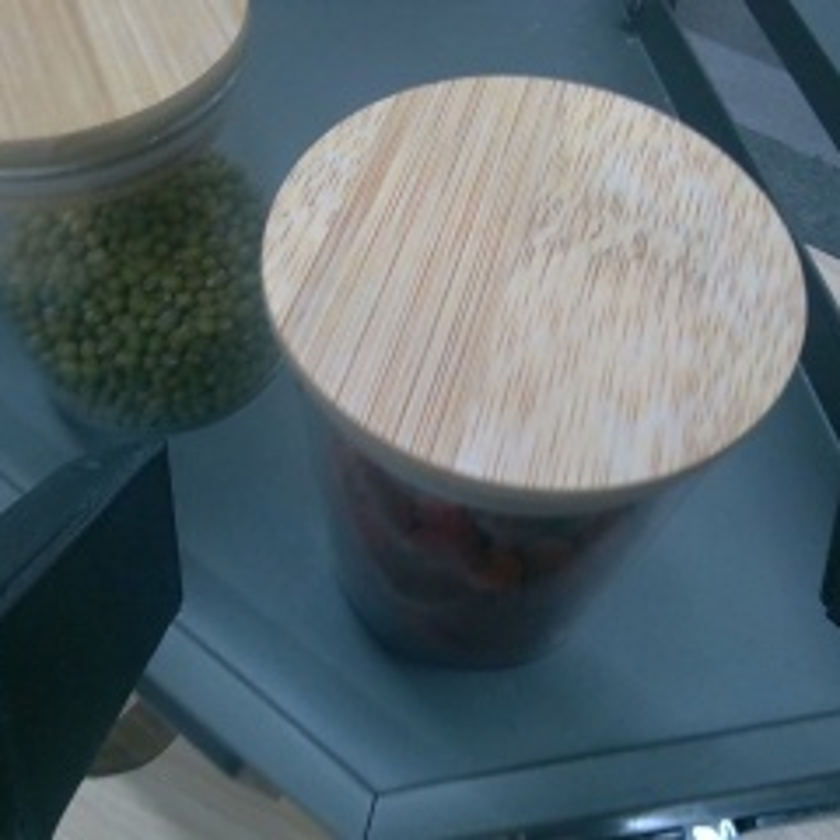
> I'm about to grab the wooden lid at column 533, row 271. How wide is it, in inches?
2.5in
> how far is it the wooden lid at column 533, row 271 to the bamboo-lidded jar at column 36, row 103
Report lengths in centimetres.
7.6cm
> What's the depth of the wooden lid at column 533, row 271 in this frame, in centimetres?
9.3cm
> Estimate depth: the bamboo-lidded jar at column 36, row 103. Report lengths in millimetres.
108mm
